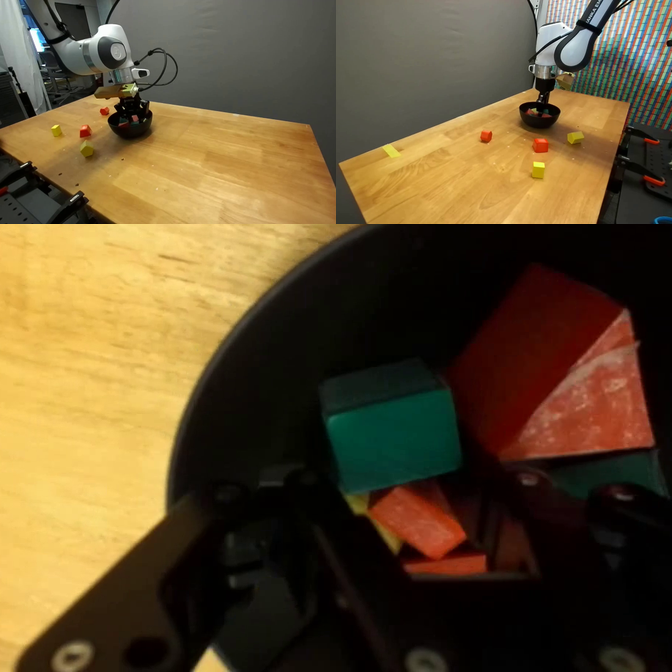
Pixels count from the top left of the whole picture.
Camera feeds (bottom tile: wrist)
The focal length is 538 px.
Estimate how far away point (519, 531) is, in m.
0.104
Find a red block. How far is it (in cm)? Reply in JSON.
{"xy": [551, 373], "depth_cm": 13.5}
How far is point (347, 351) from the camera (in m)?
0.175
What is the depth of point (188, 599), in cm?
9.5
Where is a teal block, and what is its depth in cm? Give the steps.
Location: (394, 431)
Edge pixels: (328, 440), (455, 409)
Size in the image = √((455 - 328)² + (440 - 409)²) = 131 px
Actual size ≈ 3.4 cm
Distance from the camera = focal length · actual size / size in the image = 538 · 3.4 / 131 = 14.0 cm
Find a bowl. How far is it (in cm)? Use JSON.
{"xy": [368, 314], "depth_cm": 16.6}
